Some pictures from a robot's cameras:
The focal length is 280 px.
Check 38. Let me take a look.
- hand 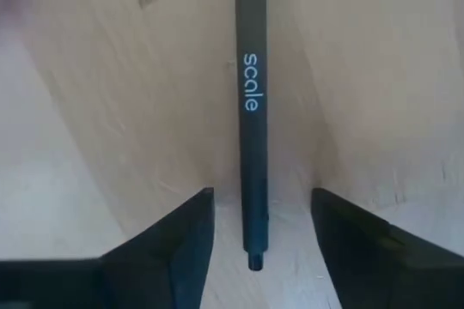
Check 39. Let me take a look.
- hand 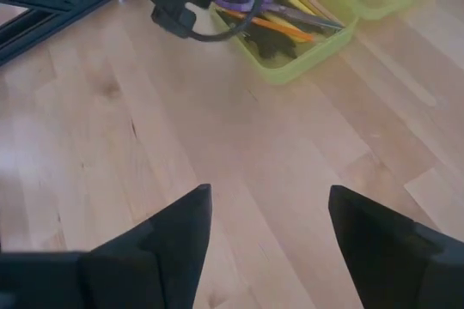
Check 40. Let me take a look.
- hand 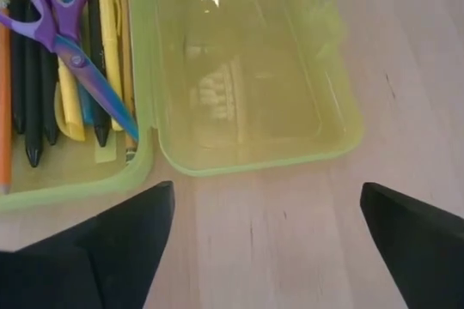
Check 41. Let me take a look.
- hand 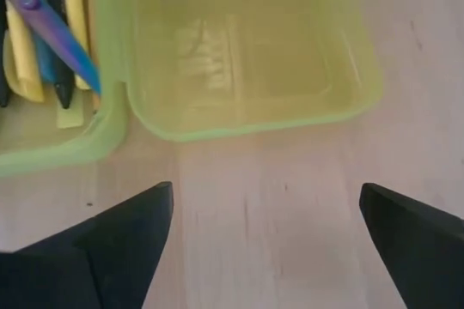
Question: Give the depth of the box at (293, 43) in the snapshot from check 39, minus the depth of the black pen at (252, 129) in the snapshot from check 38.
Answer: 11.3 inches

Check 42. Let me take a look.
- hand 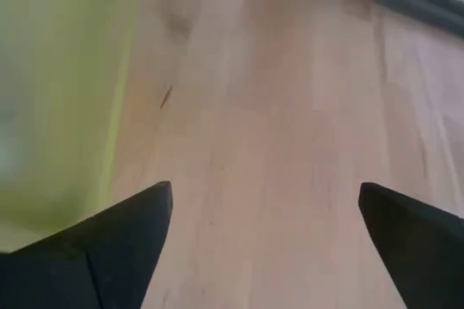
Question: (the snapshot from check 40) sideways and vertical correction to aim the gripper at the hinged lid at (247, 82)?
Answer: left 0.3 inches / up 1.2 inches

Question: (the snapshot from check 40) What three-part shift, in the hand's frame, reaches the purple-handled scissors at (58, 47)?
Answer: left 5.8 inches / up 2.3 inches / forward 4.9 inches

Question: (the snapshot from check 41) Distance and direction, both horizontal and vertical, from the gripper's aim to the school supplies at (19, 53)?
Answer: left 5.5 inches / up 2.1 inches

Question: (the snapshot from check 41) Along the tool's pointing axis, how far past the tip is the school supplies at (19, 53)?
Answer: 2.9 inches

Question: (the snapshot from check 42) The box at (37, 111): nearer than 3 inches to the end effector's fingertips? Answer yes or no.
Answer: no

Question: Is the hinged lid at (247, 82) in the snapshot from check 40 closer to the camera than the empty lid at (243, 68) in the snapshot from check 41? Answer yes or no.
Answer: no

